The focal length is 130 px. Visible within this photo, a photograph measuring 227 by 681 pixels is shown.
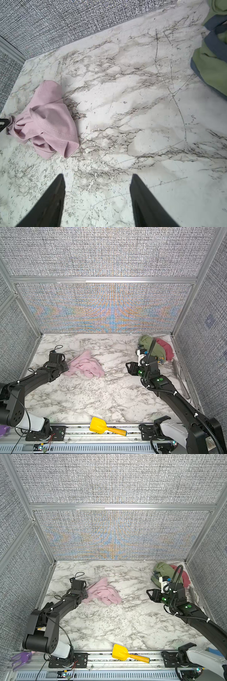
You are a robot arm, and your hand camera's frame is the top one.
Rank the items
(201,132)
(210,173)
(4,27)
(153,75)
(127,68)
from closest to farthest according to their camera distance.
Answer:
(210,173) → (201,132) → (153,75) → (127,68) → (4,27)

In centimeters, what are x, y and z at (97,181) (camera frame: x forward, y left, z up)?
(27.0, 3.5, -13.5)

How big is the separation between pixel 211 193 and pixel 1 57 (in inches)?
37.67

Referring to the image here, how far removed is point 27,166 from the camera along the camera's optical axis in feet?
1.207

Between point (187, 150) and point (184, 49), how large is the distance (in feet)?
0.672

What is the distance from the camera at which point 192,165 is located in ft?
0.726

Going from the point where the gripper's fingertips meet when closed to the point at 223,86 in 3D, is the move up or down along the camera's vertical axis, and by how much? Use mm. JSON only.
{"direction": "up", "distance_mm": 84}

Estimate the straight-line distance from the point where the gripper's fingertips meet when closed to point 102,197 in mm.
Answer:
194

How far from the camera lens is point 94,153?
0.296m

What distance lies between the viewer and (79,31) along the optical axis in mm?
517

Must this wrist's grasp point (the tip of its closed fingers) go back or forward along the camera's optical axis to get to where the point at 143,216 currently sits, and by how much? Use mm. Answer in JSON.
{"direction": "back", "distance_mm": 21}

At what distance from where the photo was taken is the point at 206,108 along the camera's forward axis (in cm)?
24.2

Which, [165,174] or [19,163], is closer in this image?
[165,174]

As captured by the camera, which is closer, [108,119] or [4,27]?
[108,119]

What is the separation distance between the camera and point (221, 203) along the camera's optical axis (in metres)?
0.196

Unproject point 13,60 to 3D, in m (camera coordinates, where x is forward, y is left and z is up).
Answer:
(0.679, 0.598, 0.297)

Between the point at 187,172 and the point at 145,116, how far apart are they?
0.367 feet

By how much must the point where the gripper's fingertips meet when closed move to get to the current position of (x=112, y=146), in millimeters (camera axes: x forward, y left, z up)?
(189, -9, -21)

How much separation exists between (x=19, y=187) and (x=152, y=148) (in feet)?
1.285

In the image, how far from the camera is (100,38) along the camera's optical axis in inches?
17.57

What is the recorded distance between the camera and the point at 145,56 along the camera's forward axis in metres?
0.336

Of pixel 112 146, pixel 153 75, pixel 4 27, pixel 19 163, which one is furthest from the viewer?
pixel 4 27

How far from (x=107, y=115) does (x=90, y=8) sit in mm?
380

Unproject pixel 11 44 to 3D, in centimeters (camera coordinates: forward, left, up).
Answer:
(63.2, 56.8, 36.0)

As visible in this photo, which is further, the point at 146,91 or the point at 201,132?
the point at 146,91

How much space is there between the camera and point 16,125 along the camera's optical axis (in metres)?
0.359

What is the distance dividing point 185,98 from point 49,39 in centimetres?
62.8
